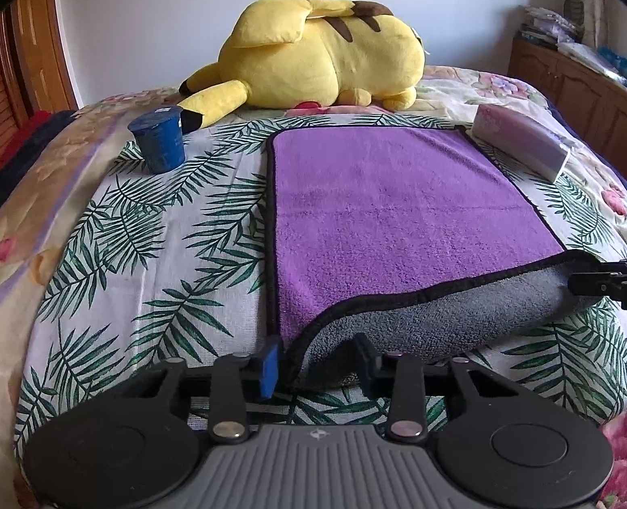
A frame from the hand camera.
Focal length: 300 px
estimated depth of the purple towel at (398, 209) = 25.0 cm
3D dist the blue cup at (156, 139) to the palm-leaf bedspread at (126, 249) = 13.2 cm
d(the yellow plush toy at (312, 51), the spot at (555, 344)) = 51.0 cm
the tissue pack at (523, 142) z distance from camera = 32.9 cm
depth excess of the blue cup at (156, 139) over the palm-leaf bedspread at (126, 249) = 5.2 cm
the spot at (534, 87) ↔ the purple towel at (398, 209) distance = 166.3 cm
